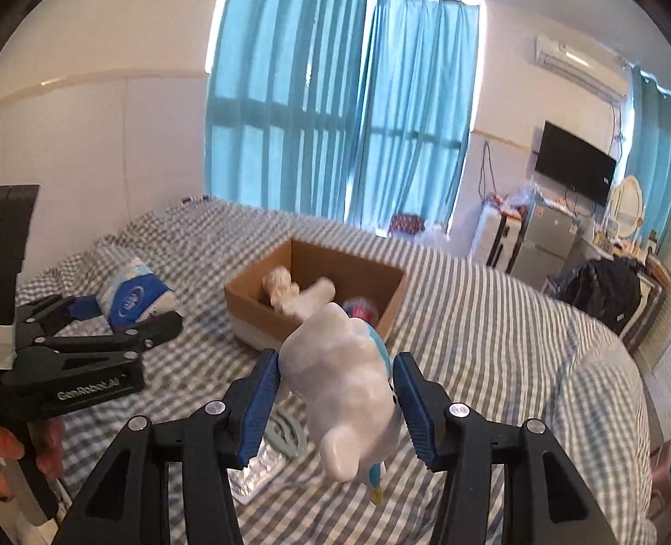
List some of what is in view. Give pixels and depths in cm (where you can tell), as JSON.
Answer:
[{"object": "grey-green clip", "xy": [284, 431], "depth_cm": 28.6}, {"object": "silver blister pack", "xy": [253, 471], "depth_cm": 23.2}, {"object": "open cardboard box", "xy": [249, 298]}, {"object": "tissue pack", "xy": [133, 298], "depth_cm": 14.6}, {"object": "white plush toy", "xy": [342, 387], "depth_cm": 9.0}]

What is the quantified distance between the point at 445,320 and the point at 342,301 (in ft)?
0.64

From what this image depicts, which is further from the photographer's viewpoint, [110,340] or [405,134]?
[405,134]

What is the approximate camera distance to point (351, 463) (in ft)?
0.25

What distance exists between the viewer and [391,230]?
230.9 cm

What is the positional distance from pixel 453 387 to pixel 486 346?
0.12 meters

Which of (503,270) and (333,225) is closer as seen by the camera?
(333,225)

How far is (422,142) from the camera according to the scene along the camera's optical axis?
6.752 ft

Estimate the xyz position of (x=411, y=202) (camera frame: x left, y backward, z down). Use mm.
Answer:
(-679, -2343, -632)

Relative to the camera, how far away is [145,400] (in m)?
0.27

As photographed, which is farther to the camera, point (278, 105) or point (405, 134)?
point (405, 134)

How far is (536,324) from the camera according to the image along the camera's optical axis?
46.9cm

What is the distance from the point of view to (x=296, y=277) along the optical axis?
0.53 metres

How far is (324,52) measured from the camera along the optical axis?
1297mm

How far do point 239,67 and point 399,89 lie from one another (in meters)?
1.55

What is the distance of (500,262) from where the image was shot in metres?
1.65

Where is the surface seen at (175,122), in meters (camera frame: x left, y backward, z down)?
(0.521, -0.687, -0.496)

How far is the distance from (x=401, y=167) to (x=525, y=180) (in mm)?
1073
